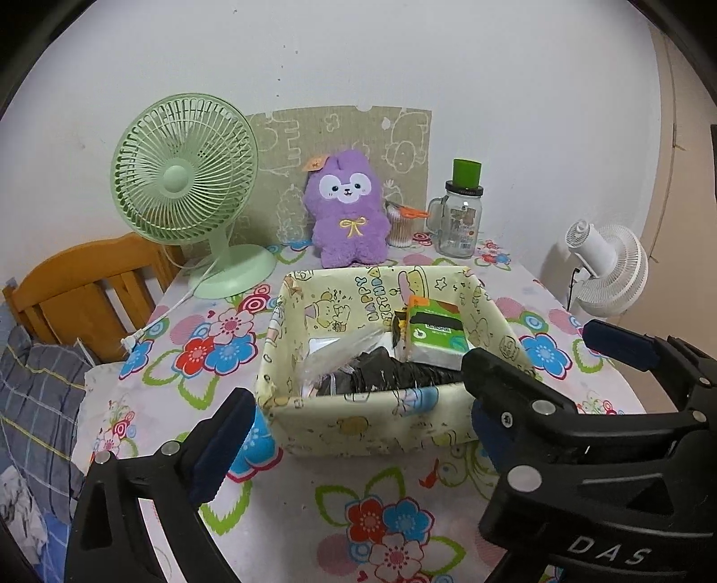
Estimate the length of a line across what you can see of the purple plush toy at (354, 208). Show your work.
Real size ≈ 13.2 cm
Edges: (310, 217), (384, 202)
Size in pixels = √((384 − 310)² + (217 − 202)²) = 76 px
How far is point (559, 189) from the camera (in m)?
0.57
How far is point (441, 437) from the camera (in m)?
0.20
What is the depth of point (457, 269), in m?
0.28
